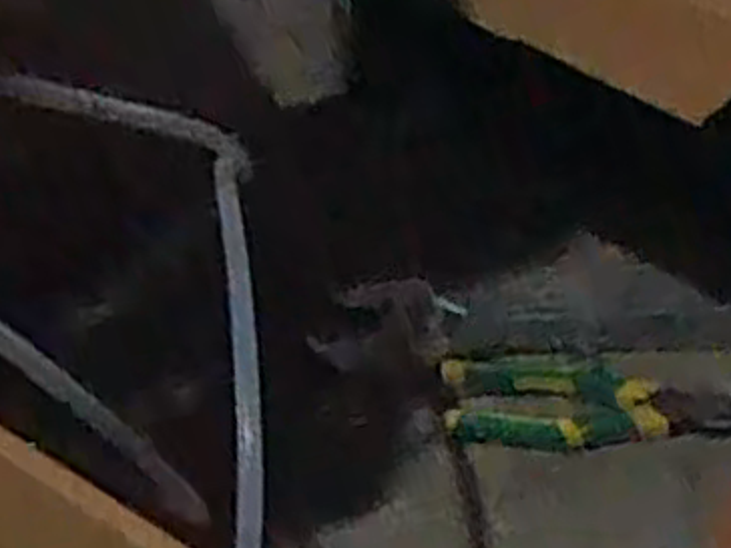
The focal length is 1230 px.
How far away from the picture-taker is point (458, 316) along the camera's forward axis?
81.4 centimetres

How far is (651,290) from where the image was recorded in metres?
0.820

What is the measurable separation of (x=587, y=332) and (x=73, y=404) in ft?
1.398

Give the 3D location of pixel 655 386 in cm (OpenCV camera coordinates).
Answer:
(18.0, 6.9, 74.6)

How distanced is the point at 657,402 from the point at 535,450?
0.277ft

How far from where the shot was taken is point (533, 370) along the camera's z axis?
2.528ft

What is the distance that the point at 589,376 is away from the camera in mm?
763

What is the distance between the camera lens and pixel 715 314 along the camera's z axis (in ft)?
2.616

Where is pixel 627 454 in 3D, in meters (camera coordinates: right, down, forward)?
(0.156, 0.107, 0.715)

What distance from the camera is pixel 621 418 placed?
28.86 inches

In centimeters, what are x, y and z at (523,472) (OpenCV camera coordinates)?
(9.2, 11.6, 70.7)

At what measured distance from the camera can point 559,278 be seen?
0.831 m

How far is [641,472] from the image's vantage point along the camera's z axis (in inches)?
27.87

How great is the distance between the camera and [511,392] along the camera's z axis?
75.6 centimetres
